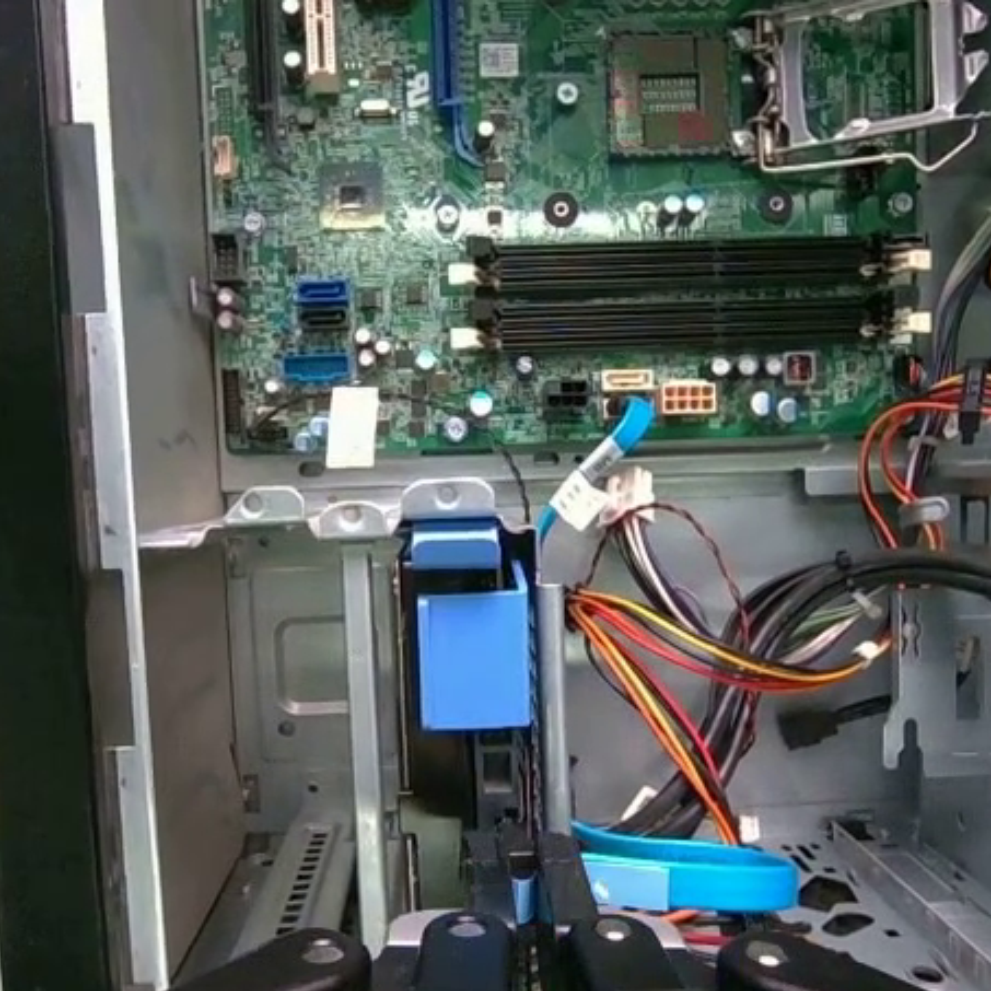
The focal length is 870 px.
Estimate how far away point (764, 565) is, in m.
0.32
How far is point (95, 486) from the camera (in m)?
0.15
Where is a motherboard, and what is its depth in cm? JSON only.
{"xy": [495, 213], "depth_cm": 29.3}
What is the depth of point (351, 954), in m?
0.10
